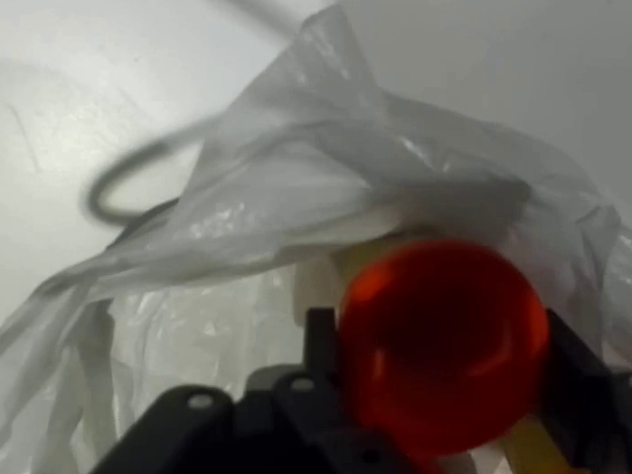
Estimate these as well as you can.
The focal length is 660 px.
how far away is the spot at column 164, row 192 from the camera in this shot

Looks like 8.0in.

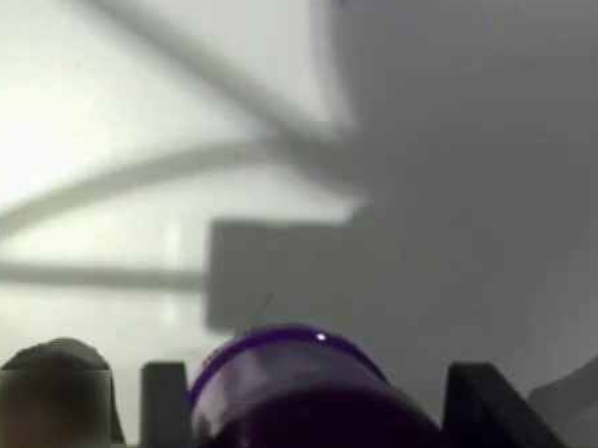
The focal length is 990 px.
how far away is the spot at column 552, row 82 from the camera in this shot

Looks like 9.9in.

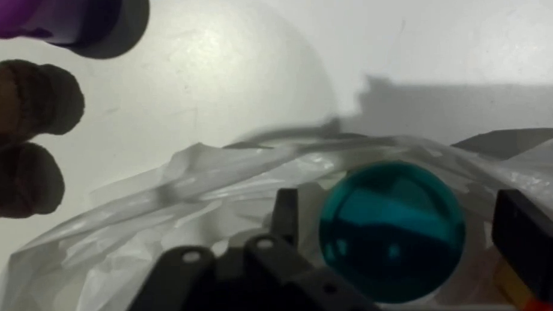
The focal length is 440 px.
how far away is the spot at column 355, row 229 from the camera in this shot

Looks like 6.2in.

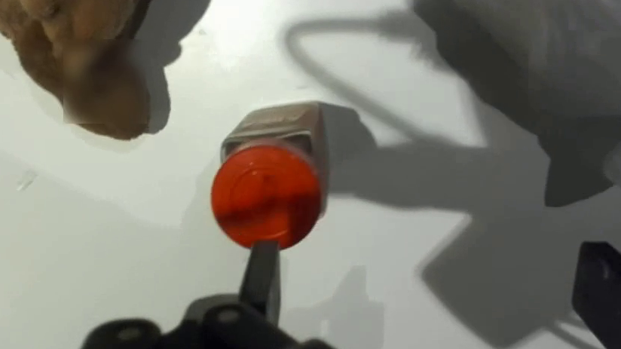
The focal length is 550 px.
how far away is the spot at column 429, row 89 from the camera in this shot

Looks like 12.1in.

